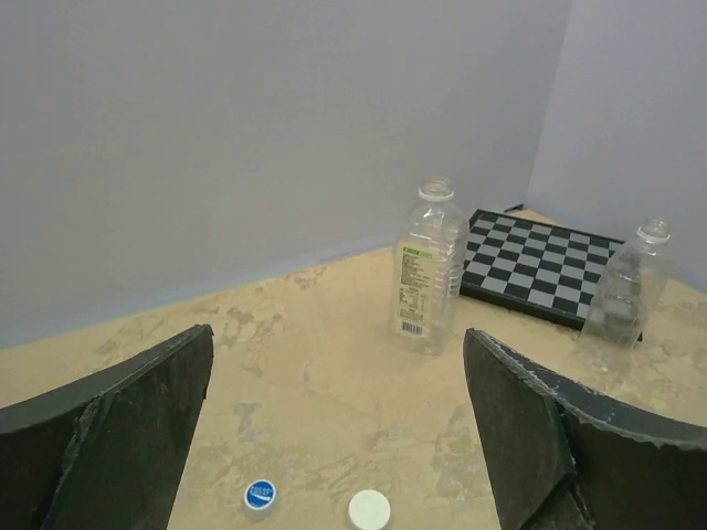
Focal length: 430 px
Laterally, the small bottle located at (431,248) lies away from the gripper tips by four inches right.
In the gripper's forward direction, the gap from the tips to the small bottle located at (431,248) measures ten inches.
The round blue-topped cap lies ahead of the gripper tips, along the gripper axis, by one inch.
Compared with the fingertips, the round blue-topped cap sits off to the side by three inches left.
